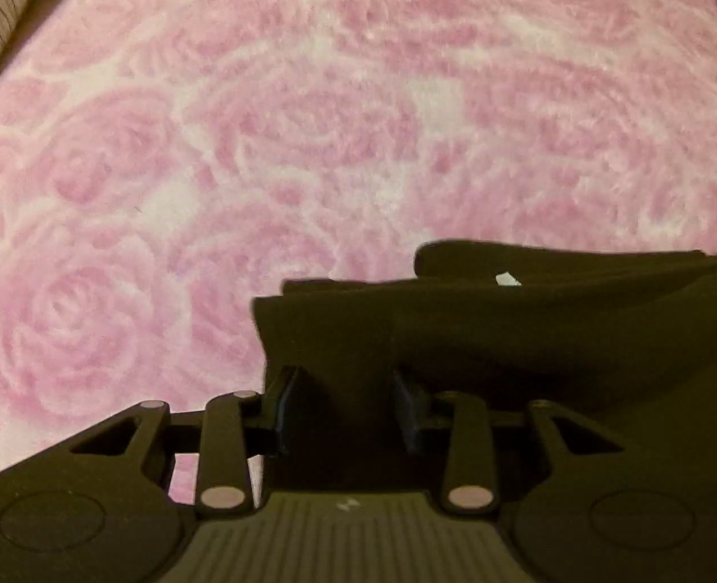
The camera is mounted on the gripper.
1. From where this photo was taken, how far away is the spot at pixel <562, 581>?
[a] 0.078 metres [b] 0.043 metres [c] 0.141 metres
b
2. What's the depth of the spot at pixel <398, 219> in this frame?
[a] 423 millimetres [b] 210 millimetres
b
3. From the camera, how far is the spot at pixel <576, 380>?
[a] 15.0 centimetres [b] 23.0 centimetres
a
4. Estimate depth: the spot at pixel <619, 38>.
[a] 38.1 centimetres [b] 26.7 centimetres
b
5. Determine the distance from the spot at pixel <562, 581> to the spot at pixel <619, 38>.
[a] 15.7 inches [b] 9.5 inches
a
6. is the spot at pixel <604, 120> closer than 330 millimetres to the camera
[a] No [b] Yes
b
